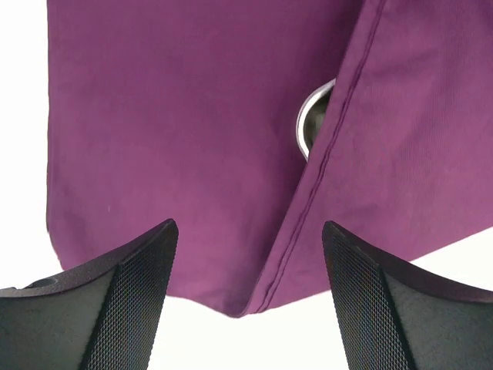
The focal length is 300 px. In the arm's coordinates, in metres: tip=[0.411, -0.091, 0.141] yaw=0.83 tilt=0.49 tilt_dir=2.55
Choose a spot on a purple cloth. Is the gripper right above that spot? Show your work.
Purple cloth: at (177, 95)
Where the gripper would land: (262, 158)
Gap right in the picture ≈ -0.071 m
Gap up in the picture ≈ 0.053 m
Picture right, in the arm's axes = (cos(yaw), sin(yaw)) = (cos(0.83), sin(0.83)) = (0.675, 0.738)
Picture up, in the arm's axes = (-sin(yaw), cos(yaw)) = (-0.738, 0.675)
Move = gap right × picture right + gap up × picture up = -0.071 × (0.675, 0.738) + 0.053 × (-0.738, 0.675) = (-0.087, -0.017) m
New position = tip + move = (0.411, -0.091) + (-0.087, -0.017) = (0.324, -0.108) m
Length of the move = √((-0.087)² + (-0.017)²) = 0.089 m
Lined up (within 0.02 m)? 0.089 ≥ 0.02, so no
